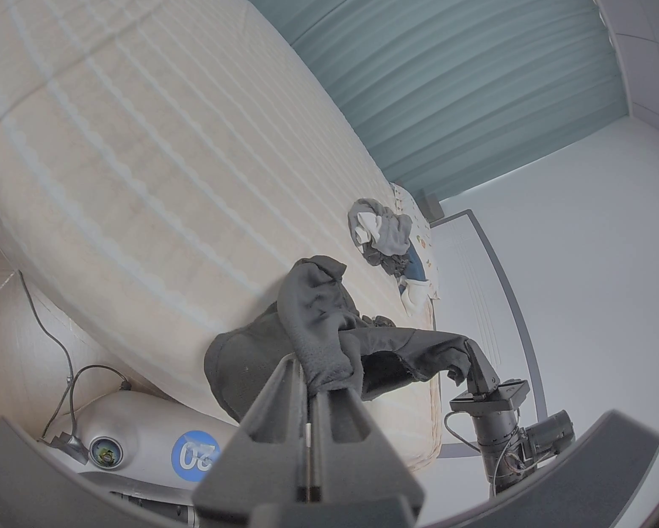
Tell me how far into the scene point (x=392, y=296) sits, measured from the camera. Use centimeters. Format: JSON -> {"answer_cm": 75.9}
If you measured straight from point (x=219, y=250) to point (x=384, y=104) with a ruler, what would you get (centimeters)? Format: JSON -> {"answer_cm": 163.9}
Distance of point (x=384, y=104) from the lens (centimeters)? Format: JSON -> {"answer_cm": 132.3}
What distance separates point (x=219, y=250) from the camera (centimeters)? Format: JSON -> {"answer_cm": 26.5}
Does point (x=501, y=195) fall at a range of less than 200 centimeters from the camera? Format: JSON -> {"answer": true}
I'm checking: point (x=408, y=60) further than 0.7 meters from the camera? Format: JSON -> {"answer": true}
